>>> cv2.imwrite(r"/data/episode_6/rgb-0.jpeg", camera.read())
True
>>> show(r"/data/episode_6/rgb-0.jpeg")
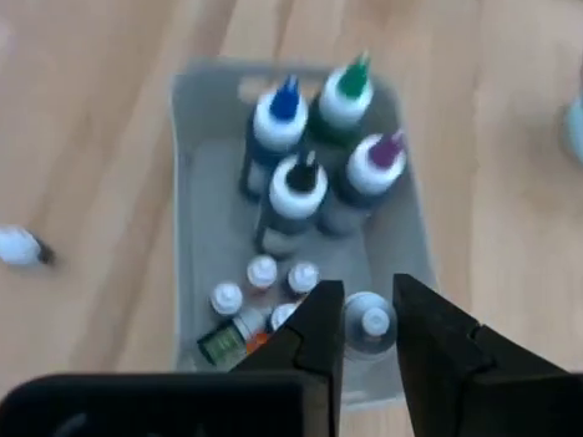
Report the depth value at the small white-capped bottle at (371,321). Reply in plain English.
In camera coordinates, the small white-capped bottle at (371,321) has a depth of 8.6 cm.
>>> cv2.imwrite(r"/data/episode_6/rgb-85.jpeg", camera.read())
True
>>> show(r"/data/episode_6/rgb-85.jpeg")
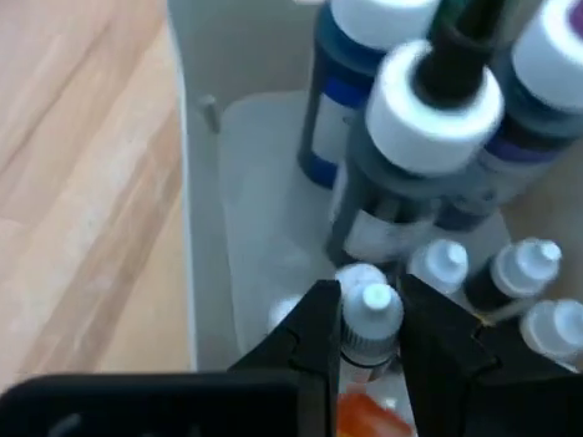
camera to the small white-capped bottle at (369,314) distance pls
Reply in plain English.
Seen from the camera, the small white-capped bottle at (369,314) lies at a depth of 8.8 cm.
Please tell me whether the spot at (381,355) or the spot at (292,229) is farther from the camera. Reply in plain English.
Ranking the spot at (381,355) and the spot at (292,229) by depth, the farther comes out as the spot at (292,229).
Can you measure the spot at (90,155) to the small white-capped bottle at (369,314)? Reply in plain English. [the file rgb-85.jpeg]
The distance of the spot at (90,155) from the small white-capped bottle at (369,314) is about 13.9 cm.
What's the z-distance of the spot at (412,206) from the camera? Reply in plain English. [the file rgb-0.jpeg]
Along the camera's viewing axis, the spot at (412,206) is 23.8 cm out.
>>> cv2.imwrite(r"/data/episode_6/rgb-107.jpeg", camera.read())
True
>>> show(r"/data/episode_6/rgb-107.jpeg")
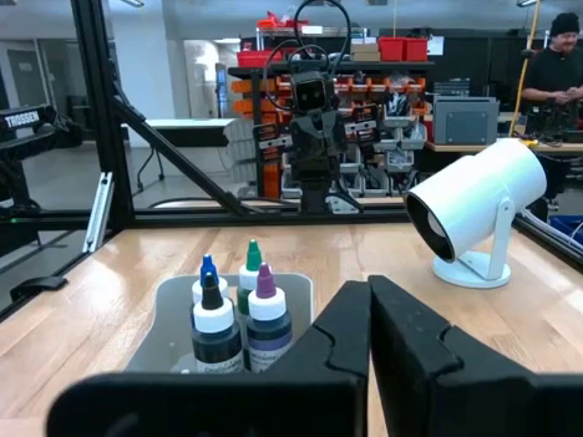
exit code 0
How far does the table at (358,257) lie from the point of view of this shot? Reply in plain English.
The table at (358,257) lies at roughly 60.5 cm from the camera.
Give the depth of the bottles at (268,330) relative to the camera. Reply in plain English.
From the lens, the bottles at (268,330) are about 28.7 cm away.
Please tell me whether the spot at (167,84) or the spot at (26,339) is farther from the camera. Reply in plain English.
Comparing the spot at (26,339) and the spot at (167,84), the more distant object is the spot at (167,84).
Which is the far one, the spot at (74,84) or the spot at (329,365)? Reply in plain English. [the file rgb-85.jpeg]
Out of the spot at (74,84) and the spot at (329,365), the one further from the camera is the spot at (74,84).
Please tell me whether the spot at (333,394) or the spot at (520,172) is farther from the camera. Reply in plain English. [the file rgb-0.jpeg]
Between the spot at (520,172) and the spot at (333,394), the one that lies farther from the camera is the spot at (520,172).
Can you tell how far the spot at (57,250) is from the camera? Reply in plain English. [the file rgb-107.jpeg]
Judging by eye, the spot at (57,250) is 290.7 cm from the camera.
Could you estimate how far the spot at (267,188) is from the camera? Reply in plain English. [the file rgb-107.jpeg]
The z-distance from the camera to the spot at (267,188) is 264.6 cm.
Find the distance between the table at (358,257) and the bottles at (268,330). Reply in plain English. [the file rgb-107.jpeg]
The actual distance between the table at (358,257) and the bottles at (268,330) is close to 34.0 cm.
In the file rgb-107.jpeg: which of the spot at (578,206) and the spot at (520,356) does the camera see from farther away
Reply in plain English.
Between the spot at (578,206) and the spot at (520,356), the greater distance from the camera belongs to the spot at (578,206).
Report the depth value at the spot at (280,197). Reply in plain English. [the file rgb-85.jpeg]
The camera is separated from the spot at (280,197) by 16.4 cm.
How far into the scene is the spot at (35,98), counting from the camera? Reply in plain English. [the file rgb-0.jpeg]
From where the picture was taken, the spot at (35,98) is about 30.2 cm away.
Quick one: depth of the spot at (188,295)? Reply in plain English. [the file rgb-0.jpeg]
In camera coordinates, the spot at (188,295) has a depth of 25.4 cm.
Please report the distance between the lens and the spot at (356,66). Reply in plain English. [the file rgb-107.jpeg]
The spot at (356,66) appears at a camera distance of 207.0 cm.
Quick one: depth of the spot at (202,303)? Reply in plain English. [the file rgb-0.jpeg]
The distance between the camera and the spot at (202,303) comes out to 26.9 cm.
